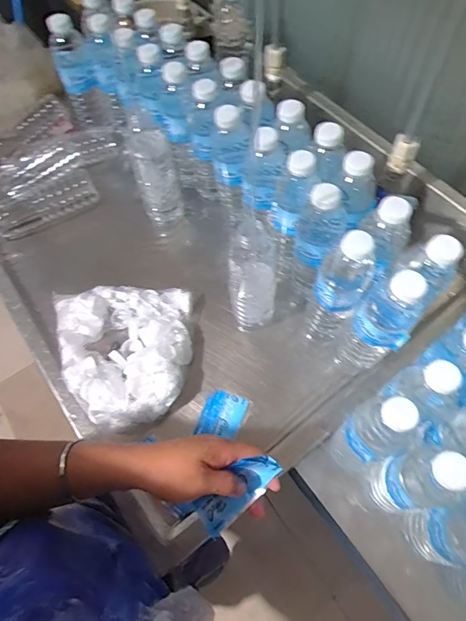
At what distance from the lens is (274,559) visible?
3.911 ft

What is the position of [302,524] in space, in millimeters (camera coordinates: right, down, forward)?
(205, 636, 1197)

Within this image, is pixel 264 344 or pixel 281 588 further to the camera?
pixel 281 588

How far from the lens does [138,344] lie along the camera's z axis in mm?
608

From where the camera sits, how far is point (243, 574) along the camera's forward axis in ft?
3.92

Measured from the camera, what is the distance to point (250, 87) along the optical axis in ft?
1.84

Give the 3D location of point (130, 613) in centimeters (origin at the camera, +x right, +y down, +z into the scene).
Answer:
(-7.1, 21.1, 28.1)

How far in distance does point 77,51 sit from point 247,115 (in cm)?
38.1

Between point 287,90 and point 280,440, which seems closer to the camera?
point 280,440

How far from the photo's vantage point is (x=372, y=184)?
0.51 m

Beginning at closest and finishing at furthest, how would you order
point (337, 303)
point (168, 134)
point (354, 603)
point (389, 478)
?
point (389, 478) → point (337, 303) → point (168, 134) → point (354, 603)

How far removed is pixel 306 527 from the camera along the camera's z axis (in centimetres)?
119.1

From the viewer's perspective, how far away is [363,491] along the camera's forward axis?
537 mm

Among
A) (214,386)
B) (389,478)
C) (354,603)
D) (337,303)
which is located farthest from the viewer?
(354,603)

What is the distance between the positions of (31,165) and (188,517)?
25.70 inches

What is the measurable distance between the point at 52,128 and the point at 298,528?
1232mm

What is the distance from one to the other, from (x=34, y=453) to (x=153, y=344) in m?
0.20

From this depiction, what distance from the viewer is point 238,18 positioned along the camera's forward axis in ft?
2.28

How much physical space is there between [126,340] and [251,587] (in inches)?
38.50

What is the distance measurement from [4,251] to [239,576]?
43.16 inches

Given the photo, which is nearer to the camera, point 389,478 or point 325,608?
point 389,478

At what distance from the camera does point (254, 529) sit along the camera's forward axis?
123.5 centimetres

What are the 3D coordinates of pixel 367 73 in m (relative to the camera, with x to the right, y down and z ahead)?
(0.233, -0.412, 0.701)
